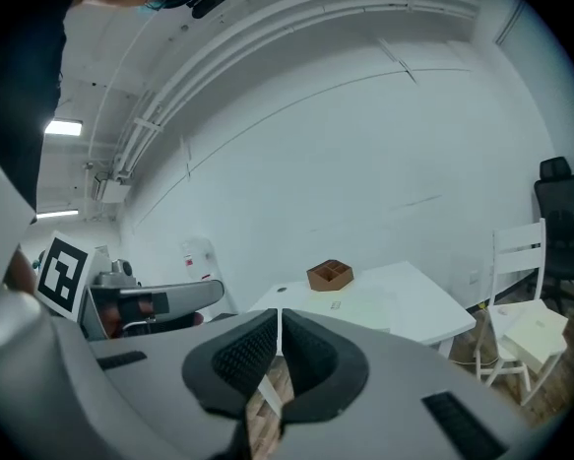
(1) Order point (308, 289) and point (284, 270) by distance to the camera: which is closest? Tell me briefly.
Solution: Point (308, 289).
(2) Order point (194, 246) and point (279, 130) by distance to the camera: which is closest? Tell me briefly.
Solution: Point (279, 130).
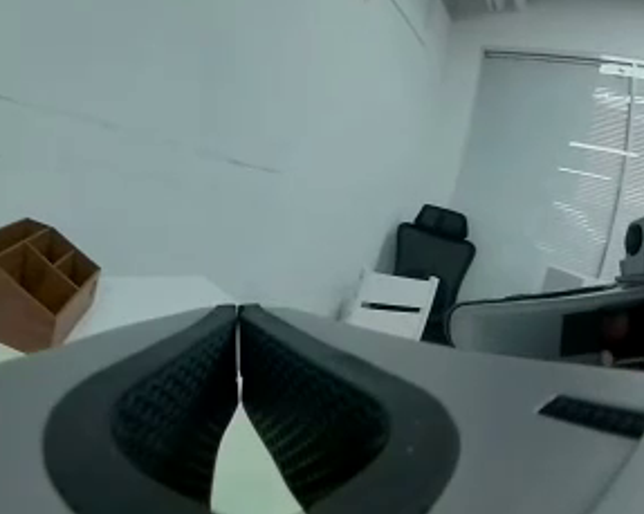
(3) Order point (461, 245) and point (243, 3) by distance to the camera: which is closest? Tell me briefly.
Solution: Point (243, 3).
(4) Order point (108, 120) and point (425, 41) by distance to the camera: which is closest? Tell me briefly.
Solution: Point (108, 120).
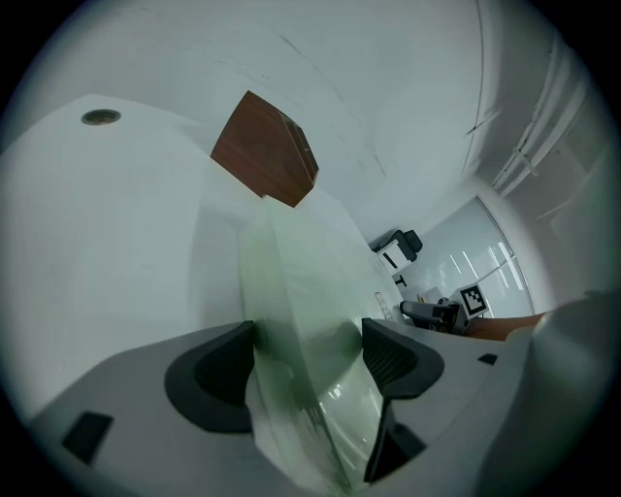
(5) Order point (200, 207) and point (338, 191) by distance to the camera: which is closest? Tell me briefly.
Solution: Point (200, 207).
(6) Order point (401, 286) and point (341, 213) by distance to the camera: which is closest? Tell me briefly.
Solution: Point (341, 213).
